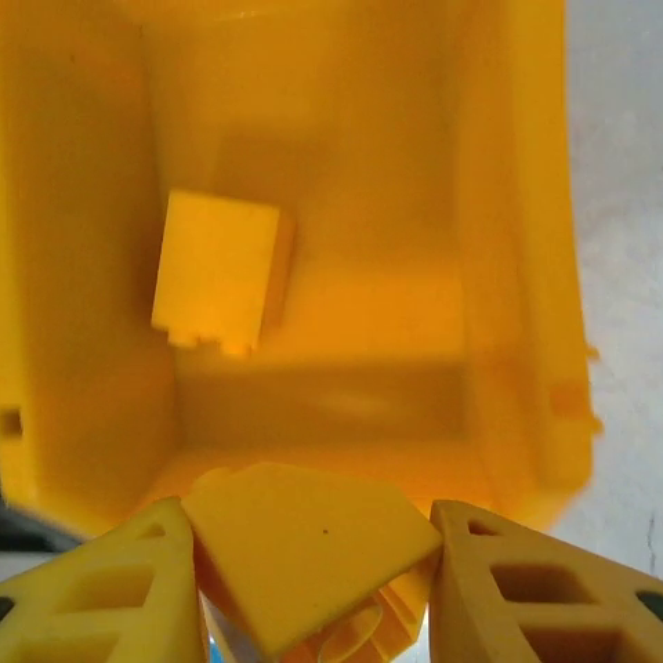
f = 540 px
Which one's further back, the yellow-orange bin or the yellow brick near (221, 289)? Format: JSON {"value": "yellow-orange bin"}
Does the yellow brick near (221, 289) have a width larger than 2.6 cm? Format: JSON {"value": true}
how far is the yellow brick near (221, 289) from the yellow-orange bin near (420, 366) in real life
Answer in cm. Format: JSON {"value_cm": 6.9}
